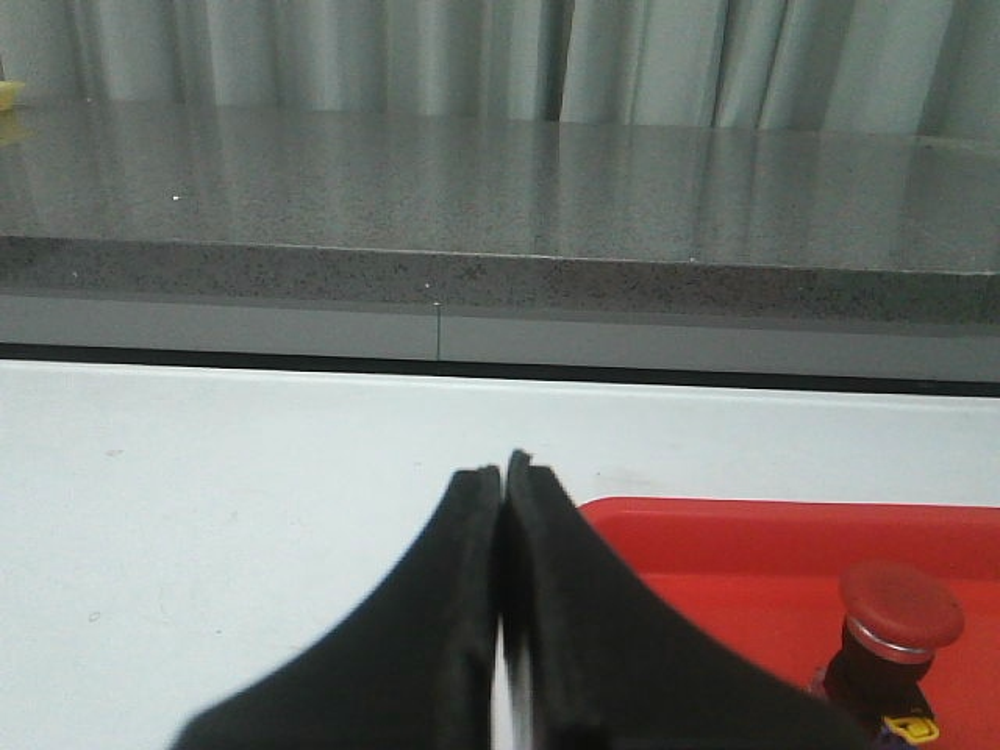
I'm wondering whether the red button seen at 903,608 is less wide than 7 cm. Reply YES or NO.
YES.

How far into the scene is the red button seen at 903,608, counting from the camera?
Somewhere near 258 mm.

